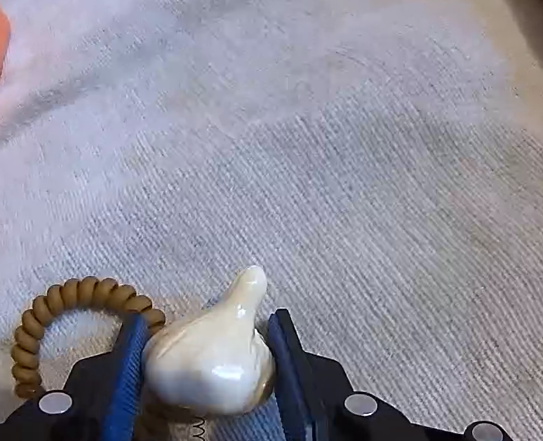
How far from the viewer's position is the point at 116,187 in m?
0.145

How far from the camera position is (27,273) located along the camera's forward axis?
0.135 m

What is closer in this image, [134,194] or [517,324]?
[517,324]

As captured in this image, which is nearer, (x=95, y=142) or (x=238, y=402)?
(x=238, y=402)

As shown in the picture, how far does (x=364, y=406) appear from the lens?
77 millimetres

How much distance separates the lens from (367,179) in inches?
5.09

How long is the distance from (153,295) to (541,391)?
0.118m

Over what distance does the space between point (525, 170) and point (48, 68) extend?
0.210 m

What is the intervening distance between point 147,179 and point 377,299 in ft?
0.276

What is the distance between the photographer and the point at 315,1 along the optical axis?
0.162 m

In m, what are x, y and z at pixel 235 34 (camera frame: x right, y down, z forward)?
(-0.013, -0.075, 0.164)

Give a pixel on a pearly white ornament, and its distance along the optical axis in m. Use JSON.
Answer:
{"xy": [212, 360], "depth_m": 0.093}

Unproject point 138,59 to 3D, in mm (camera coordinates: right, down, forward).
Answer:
(-56, -70, 173)

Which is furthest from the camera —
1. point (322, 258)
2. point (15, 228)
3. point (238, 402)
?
point (15, 228)

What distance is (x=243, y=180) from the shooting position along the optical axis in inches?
5.33

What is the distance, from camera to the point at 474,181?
0.123m

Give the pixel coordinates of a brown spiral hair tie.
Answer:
(43, 324)

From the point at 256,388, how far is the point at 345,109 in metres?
0.090

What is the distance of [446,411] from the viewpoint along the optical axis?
102 mm
